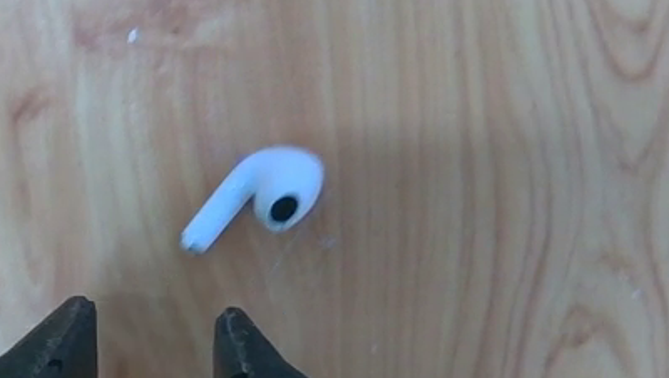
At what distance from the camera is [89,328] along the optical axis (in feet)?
0.439

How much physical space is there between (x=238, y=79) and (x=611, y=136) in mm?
79

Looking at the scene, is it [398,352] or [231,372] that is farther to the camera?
[398,352]

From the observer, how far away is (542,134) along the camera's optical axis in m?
0.162

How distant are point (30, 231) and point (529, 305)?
0.109 meters

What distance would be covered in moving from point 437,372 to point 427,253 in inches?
1.05

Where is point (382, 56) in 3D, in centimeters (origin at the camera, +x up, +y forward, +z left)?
(2.7, 15.5, -0.9)

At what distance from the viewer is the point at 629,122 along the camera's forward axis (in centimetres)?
16.6

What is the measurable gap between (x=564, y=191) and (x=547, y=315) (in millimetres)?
27

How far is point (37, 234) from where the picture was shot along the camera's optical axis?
14.5 centimetres

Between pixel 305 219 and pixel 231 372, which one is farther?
pixel 305 219

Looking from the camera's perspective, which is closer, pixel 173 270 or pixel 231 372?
pixel 231 372

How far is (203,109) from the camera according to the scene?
0.149 m

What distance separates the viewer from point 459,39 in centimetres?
15.7

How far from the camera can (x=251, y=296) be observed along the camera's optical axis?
15.4 centimetres

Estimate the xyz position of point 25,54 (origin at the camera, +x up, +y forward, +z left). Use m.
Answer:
(0.028, 0.141, 0.064)

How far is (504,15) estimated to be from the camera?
0.521ft

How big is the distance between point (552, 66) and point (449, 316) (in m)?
0.056

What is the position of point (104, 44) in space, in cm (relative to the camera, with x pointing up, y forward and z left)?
(3.0, 14.4, 4.7)

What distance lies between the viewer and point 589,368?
170 mm
